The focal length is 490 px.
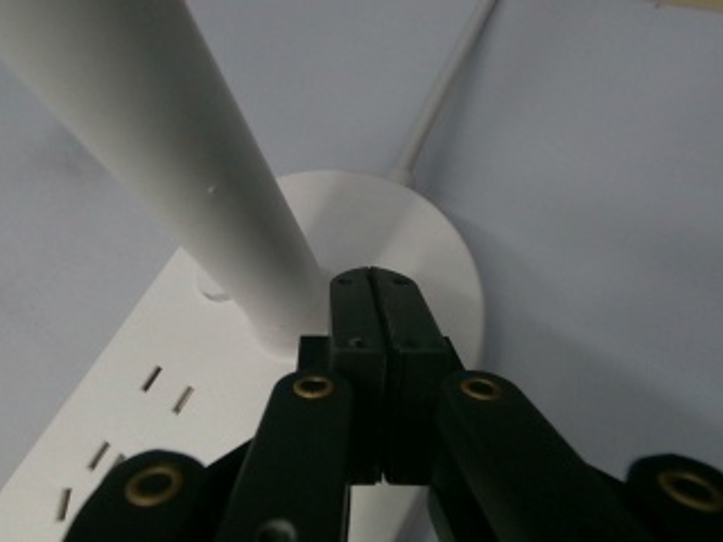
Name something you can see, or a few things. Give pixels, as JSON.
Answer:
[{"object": "white cable", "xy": [446, 86]}]

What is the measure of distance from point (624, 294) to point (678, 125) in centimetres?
6.8

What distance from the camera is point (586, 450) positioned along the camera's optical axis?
138 mm

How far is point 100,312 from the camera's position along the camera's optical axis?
0.599ft

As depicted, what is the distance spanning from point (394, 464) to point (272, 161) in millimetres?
152

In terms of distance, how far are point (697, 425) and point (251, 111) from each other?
195mm

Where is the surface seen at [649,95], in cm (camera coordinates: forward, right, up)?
(18.5, 10.2, 6.3)

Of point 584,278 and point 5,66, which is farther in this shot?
point 5,66

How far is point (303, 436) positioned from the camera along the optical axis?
59 millimetres

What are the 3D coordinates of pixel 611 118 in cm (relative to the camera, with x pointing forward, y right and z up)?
(18.3, 8.9, 5.5)

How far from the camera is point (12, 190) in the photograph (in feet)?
0.73

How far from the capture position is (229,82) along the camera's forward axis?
0.750 ft

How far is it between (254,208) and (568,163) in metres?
0.13

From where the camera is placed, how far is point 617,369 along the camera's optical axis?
0.15 m

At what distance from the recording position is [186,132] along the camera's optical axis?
0.209ft

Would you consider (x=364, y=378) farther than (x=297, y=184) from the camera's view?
No

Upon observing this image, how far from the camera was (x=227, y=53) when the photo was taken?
23.9cm

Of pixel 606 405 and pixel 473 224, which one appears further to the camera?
pixel 473 224
